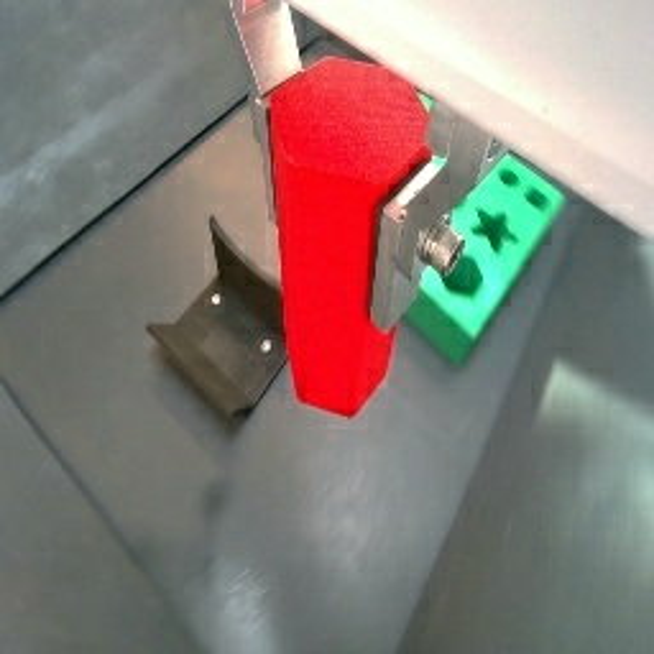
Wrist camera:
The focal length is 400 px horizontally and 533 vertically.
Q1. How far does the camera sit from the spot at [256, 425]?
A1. 16.0in

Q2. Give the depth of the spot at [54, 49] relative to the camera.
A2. 19.0in

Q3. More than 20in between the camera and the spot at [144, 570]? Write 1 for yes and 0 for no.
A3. 0

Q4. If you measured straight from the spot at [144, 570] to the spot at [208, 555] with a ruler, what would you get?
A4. 2.2in

